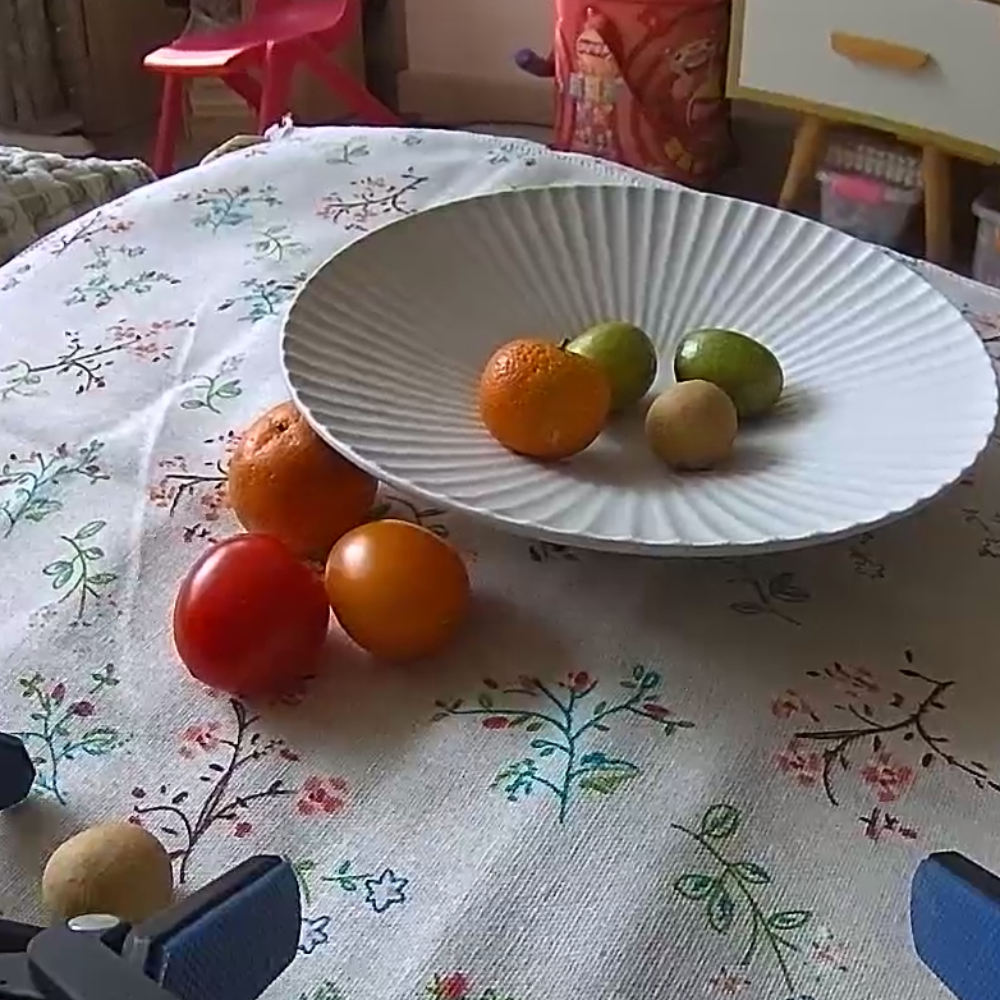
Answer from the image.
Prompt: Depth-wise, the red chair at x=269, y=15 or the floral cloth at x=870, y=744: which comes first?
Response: floral cloth

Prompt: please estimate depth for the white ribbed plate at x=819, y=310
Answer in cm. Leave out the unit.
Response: 30.4

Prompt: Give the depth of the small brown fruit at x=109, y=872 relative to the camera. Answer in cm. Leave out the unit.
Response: 15.8

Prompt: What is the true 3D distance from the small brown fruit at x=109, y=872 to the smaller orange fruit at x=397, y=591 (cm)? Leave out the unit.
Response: 8.8

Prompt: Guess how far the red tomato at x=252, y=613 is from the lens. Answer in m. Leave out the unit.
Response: 0.201

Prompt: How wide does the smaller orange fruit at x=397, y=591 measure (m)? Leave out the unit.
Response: 0.032

